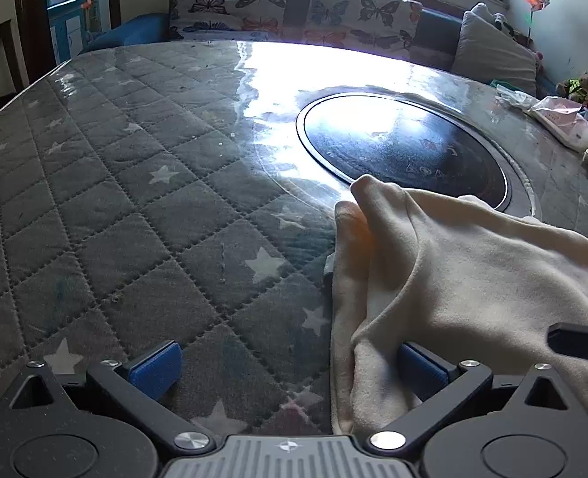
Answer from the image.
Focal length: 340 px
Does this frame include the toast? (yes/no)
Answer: No.
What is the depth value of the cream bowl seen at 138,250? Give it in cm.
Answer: The camera can't see the cream bowl from here.
Distance of the surface at 496,327 from the lens? Give it in cm.
Answer: The surface at 496,327 has a depth from the camera of 14.4 cm.
What's the camera's distance to the quilted grey table seen at 107,216? Give it in cm.
Answer: The quilted grey table seen at 107,216 has a depth from the camera of 21.2 cm.
Where in the image can you see the cream garment?
Answer: 478,270
